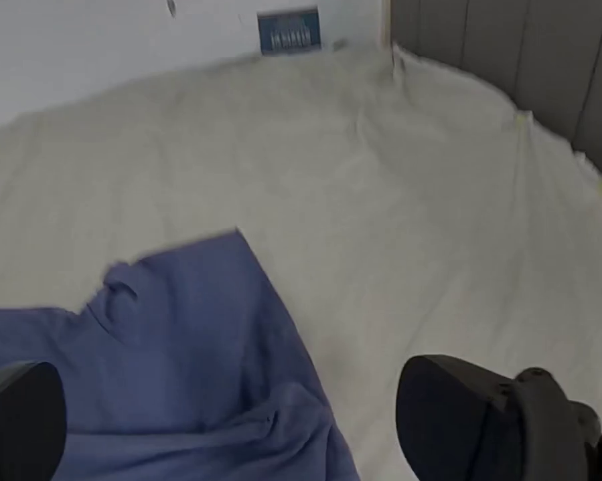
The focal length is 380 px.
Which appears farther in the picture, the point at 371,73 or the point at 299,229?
the point at 371,73

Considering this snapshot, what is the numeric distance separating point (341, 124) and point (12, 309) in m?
0.535

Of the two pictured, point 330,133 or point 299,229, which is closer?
point 299,229

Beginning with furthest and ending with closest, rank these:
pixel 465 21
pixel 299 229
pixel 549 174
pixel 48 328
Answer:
pixel 465 21 → pixel 549 174 → pixel 299 229 → pixel 48 328

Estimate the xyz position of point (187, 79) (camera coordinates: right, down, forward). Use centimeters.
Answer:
(-26.0, -37.6, 80.5)

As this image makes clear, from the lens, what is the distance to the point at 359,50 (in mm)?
866

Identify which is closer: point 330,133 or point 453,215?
point 453,215

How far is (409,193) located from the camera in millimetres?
469

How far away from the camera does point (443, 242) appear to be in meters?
0.410

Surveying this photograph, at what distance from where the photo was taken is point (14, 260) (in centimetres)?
39.0

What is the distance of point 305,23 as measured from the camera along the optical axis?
0.925m

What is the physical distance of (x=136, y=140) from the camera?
1.962 ft

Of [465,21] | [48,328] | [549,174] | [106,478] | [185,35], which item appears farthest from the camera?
[185,35]

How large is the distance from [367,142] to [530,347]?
363 millimetres

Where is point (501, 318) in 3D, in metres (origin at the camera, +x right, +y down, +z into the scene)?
(0.195, 0.080, 0.340)

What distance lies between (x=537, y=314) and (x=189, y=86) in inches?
30.21

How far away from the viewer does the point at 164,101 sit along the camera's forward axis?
0.718 m

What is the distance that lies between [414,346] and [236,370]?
15.7cm

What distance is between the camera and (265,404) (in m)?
0.283

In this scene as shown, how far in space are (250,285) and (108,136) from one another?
456 millimetres

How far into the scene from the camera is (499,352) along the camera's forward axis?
0.318m

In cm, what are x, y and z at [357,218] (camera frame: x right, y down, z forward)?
(6.7, -2.5, 44.3)

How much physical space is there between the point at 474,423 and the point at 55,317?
381 mm
